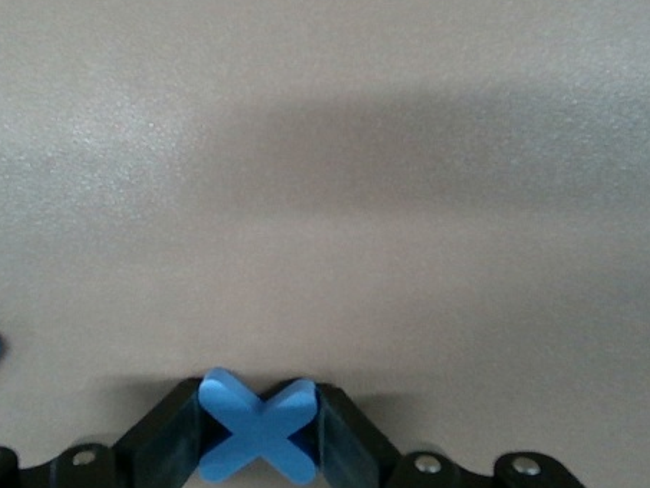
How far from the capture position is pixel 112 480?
0.101 m

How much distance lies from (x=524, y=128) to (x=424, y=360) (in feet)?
0.217

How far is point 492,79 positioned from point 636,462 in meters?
0.111

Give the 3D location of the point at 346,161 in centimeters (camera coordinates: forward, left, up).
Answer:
(14.3, -0.5, 2.1)

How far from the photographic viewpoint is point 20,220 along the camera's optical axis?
14.4 cm

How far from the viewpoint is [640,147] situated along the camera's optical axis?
5.66 inches

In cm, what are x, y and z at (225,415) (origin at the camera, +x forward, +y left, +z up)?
(14.4, 2.6, -4.4)

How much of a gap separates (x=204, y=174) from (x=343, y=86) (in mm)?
42

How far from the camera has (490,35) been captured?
0.138m

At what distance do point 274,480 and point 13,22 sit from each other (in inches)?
5.56

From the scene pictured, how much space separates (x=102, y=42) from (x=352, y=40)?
64mm

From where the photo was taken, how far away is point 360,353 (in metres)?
0.152

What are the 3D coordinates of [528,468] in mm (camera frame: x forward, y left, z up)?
(107, -38, -42)

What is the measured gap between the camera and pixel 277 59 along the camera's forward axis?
0.453ft

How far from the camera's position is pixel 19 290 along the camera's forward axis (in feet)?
0.485

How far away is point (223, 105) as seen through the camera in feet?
0.459

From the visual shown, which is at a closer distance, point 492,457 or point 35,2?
point 35,2

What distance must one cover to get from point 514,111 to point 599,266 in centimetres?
4.6

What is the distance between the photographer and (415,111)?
14.1cm
